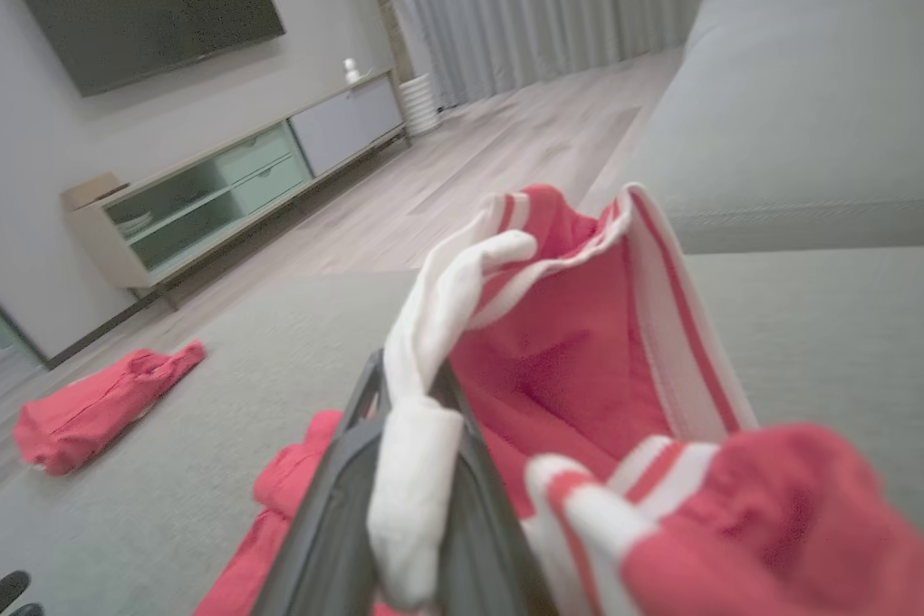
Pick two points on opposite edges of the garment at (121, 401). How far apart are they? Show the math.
Actual size ≈ 17.1 cm
Edge pixels: (19, 451), (191, 368)
Apparent size = √((191 - 19)² + (451 - 368)²) = 191 px
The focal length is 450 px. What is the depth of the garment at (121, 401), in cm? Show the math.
Depth = focal length × actual size / apparent size = 450 × 17.1 / 191 = 40.3 cm
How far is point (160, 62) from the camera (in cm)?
198.7
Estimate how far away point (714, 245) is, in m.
0.423
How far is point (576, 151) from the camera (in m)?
1.720
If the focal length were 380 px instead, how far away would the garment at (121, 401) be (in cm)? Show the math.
Depth = focal length × actual size / apparent size = 380 × 17.1 / 191 = 34.0 cm
